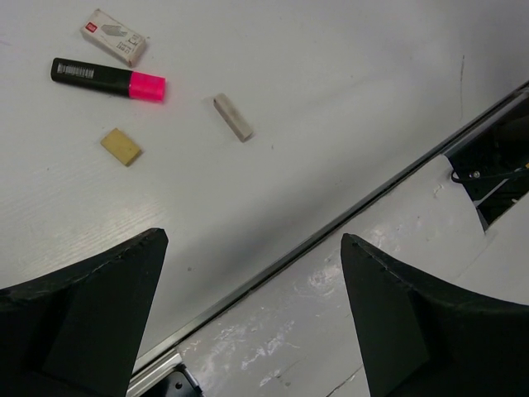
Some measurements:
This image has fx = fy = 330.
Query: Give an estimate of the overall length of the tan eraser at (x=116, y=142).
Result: The physical length of the tan eraser at (x=116, y=142) comes to roughly 3 cm.
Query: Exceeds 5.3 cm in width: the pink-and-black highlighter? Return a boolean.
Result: false
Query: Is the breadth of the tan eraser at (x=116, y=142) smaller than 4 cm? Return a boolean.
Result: true
